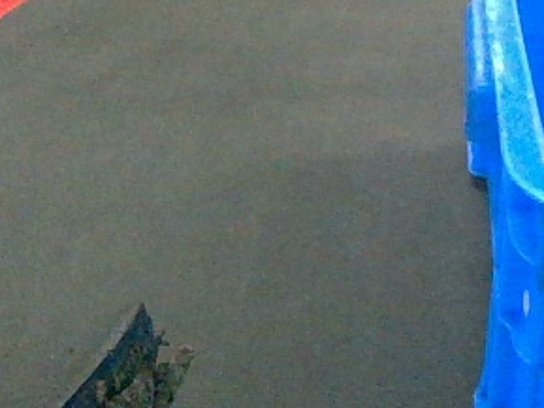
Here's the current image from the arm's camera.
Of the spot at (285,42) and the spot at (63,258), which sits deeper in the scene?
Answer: the spot at (285,42)
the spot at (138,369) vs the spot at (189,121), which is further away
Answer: the spot at (189,121)
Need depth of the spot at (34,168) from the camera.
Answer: 58.0 centimetres
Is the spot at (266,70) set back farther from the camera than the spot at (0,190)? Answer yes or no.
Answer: yes
